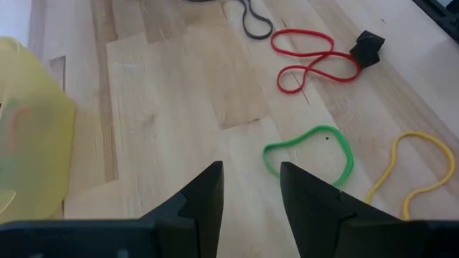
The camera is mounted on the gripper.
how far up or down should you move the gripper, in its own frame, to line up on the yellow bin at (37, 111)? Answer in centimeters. Up by 1.3 centimeters
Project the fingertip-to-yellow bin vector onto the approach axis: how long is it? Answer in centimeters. 6.0 centimeters
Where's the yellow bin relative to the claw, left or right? Left
